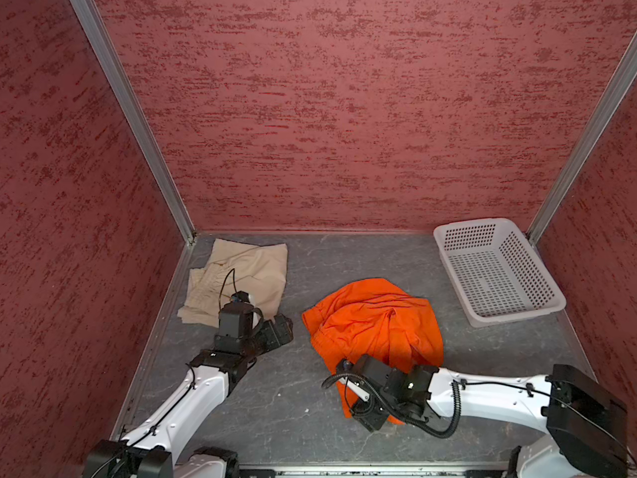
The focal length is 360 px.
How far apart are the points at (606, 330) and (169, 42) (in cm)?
127.6
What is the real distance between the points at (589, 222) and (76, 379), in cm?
131.4
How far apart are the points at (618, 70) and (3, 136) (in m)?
1.270
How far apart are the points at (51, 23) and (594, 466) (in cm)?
116.6
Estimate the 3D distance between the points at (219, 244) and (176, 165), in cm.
27.2
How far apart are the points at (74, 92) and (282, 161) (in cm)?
49.1
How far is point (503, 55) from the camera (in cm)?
83.5
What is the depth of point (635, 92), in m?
0.849
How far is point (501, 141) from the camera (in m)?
1.004
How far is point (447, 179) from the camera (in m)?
1.104
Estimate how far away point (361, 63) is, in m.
0.846
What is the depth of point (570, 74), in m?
0.875
